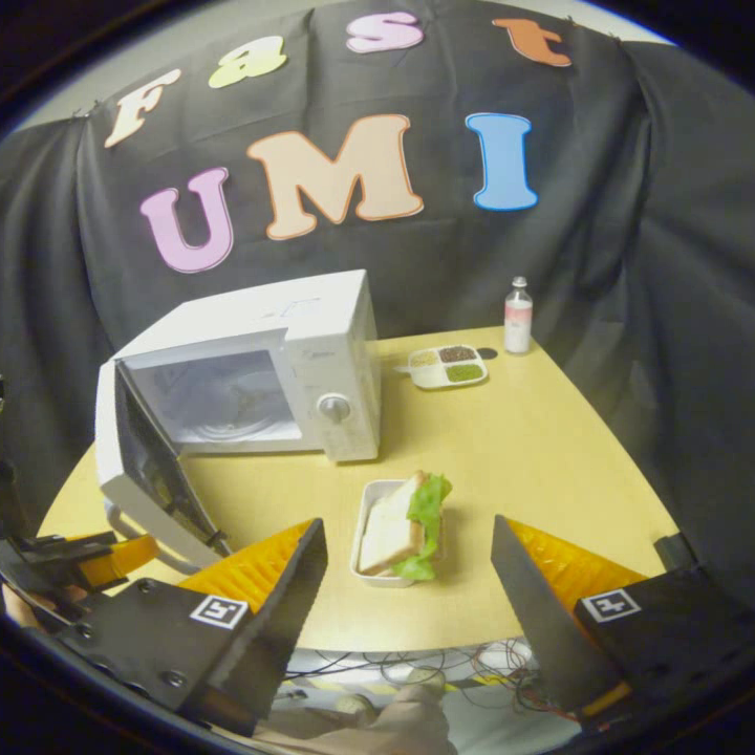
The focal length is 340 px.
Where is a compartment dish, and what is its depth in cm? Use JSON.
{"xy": [448, 367], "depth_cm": 71.2}
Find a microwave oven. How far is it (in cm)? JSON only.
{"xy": [280, 357], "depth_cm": 42.8}
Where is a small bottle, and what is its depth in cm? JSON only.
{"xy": [519, 314], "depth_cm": 67.9}
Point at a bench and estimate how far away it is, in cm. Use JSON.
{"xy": [531, 439], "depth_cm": 51.4}
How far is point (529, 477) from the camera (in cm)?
44.8
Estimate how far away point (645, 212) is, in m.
0.600
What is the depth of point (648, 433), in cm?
84.5
